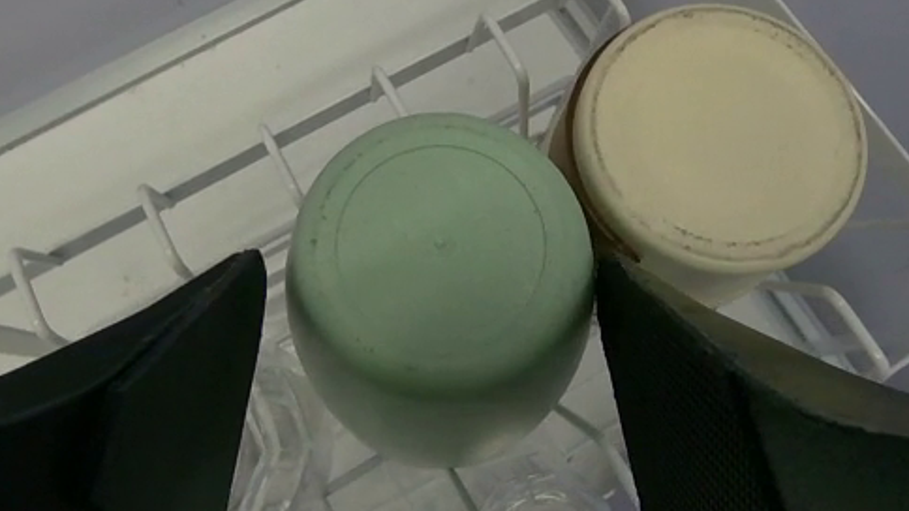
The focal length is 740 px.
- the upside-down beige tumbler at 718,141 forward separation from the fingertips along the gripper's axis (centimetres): 2.7
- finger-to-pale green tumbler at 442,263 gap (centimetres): 1.7
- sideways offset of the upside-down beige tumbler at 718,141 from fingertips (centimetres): 6.5 to the right
